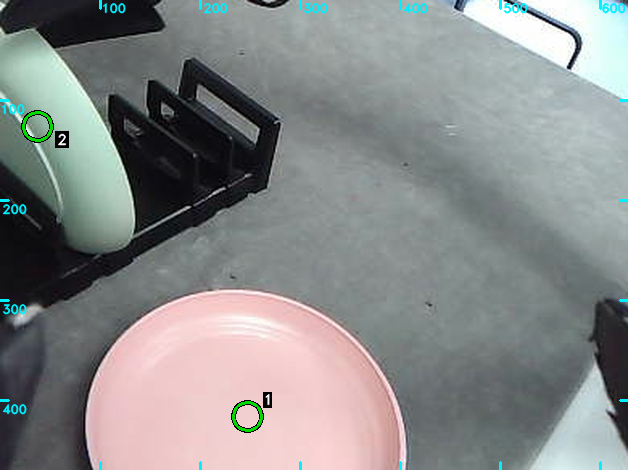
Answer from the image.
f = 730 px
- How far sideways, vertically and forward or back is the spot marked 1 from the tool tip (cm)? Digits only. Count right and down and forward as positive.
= (-5.1, 27.0, 29.5)
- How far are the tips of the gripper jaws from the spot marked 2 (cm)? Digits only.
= 36.1
